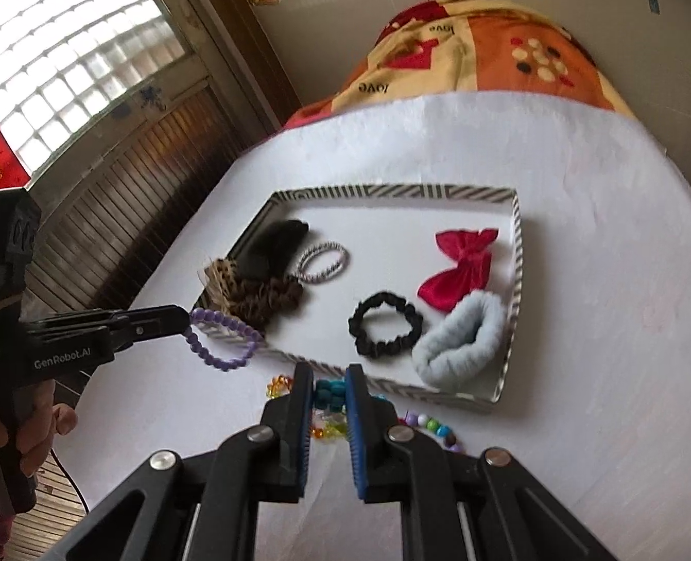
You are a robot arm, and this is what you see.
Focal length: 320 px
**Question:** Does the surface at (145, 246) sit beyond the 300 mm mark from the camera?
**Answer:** Yep

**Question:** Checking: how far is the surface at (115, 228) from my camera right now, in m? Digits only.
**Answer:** 0.505

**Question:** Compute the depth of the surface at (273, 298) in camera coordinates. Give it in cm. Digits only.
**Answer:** 31.9

